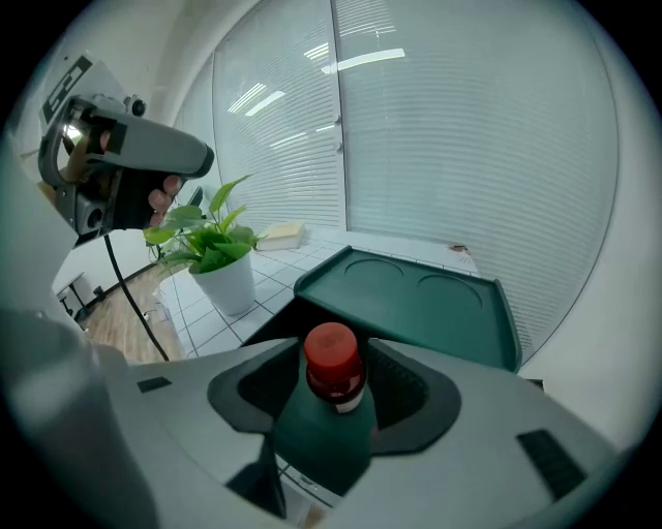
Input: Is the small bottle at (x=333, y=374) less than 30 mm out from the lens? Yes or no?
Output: No.
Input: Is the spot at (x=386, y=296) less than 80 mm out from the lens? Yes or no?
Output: No.
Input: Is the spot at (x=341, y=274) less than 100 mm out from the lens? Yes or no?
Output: No.
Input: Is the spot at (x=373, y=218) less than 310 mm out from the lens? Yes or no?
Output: No.
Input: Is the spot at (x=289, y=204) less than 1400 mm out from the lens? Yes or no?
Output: Yes.
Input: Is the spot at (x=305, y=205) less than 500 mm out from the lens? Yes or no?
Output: No.
